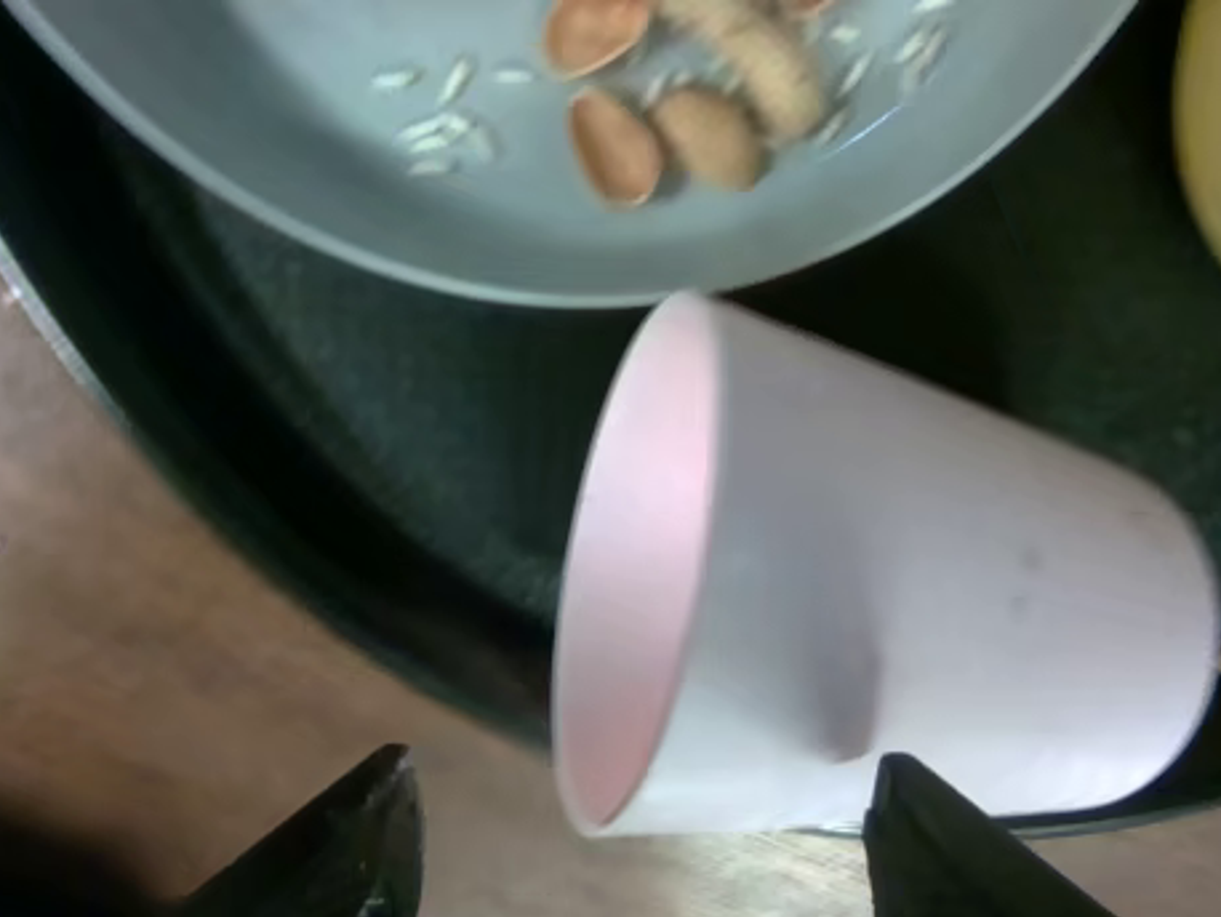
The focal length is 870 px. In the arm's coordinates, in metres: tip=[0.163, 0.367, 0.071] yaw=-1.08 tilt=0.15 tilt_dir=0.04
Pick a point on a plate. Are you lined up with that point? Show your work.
Plate: at (235, 78)
Spot straight below the gripper: (635, 773)
Offset right in the image ≈ -0.059 m
Offset up in the image ≈ 0.081 m
Image right, in the arm's axes = (cos(yaw), sin(yaw)) = (cos(-1.08), sin(-1.08)) = (0.471, -0.882)
Image up, in the arm's axes = (-sin(yaw), cos(yaw)) = (0.882, 0.471)
Move = offset right × image right + offset up × image up = -0.059 × (0.471, -0.882) + 0.081 × (0.882, 0.471) = (0.044, 0.090) m
New position = tip + move = (0.163, 0.367) + (0.044, 0.090) = (0.207, 0.457) m
Length of the move = √(0.044² + 0.090²) = 0.100 m
Lined up (within 0.02 m)? 0.100 ≥ 0.02, so no
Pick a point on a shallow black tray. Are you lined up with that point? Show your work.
Shallow black tray: at (313, 385)
Spot straight below the gripper: (635, 773)
Offset right in the image ≈ -0.055 m
Offset up in the image ≈ 0.031 m
Image right, in the arm's axes = (cos(yaw), sin(yaw)) = (cos(-1.08), sin(-1.08)) = (0.471, -0.882)
Image up, in the arm's axes = (-sin(yaw), cos(yaw)) = (0.882, 0.471)
Move = offset right × image right + offset up × image up = -0.055 × (0.471, -0.882) + 0.031 × (0.882, 0.471) = (0.001, 0.063) m
New position = tip + move = (0.163, 0.367) + (0.001, 0.063) = (0.164, 0.430) m
Length of the move = √(0.001² + 0.063²) = 0.063 m
Lined up (within 0.02 m)? 0.063 ≥ 0.02, so no
